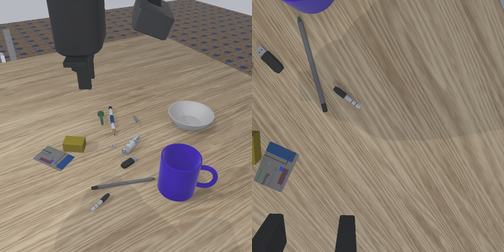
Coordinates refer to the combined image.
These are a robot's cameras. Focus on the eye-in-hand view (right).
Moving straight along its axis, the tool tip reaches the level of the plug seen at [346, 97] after 26.6 cm.
